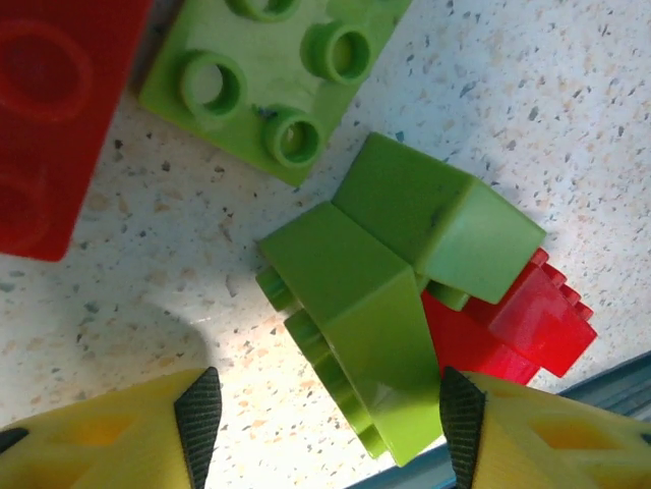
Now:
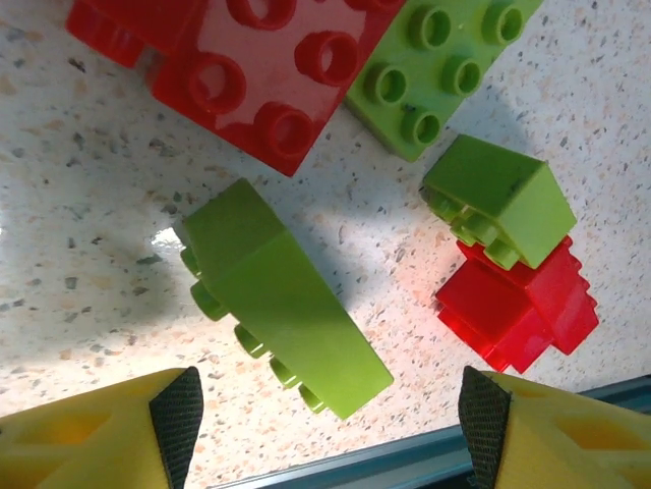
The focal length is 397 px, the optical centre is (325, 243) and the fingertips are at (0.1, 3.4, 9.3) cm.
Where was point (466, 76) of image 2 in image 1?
[352, 52]
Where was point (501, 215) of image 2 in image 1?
[425, 257]
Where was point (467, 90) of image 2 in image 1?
[356, 72]
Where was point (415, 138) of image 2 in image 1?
[280, 158]
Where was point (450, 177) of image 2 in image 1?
[362, 196]
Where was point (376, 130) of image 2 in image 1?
[226, 151]
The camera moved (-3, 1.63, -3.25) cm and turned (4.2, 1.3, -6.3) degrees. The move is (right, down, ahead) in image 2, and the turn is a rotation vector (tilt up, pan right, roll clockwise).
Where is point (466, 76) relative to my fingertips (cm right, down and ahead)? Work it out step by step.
In image 1: (352, 52)
Lens distortion: small
Without the rotation = (352, 52) rotated by (-4.2, -1.3, 6.3) degrees = (361, 90)
Parallax in x = 361 - 466 = -105 px
Pixels from centre = 361 - 325 = 36 px
Depth = (focal length * move right - pixels from centre * move ahead) / parallax = (397 * (-3) - 36 * (-3.25)) / (-105) = (-1191 - (-117)) / (-105) = -1074 / (-105) = 10.2 cm
Right of the camera = (x - centre x) * depth / focal length = (466 - 325) * 10.2 / 397 = 3.6 cm
Down from the camera = (y - centre y) * depth / focal length = (76 - 243) * 10.2 / 397 = -4.3 cm
Offset = (right, down, depth) - fingertips = (3.6, -4.3, 10.2) - (0.1, 3.4, 9.3) = (3.5, -7.7, 0.9) cm
Between the fingers? no
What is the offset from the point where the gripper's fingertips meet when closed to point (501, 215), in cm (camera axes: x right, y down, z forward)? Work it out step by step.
In image 1: (425, 257)
Lens distortion: small
Without the rotation = (425, 257) rotated by (-4.2, -1.3, 6.3) degrees = (412, 296)
Parallax in x = 412 - 501 = -89 px
Pixels from centre = 412 - 325 = 87 px
Depth = (focal length * move right - pixels from centre * move ahead) / parallax = (397 * (-3) - 87 * (-3.25)) / (-89) = (-1191 - (-282.75)) / (-89) = -908.25 / (-89) = 10.2 cm
Right of the camera = (x - centre x) * depth / focal length = (501 - 325) * 10.2 / 397 = 4.5 cm
Down from the camera = (y - centre y) * depth / focal length = (215 - 243) * 10.2 / 397 = -0.7 cm
Offset = (right, down, depth) - fingertips = (4.5, -0.7, 10.2) - (0.1, 3.4, 9.3) = (4.4, -4.1, 0.9) cm
Between the fingers? no
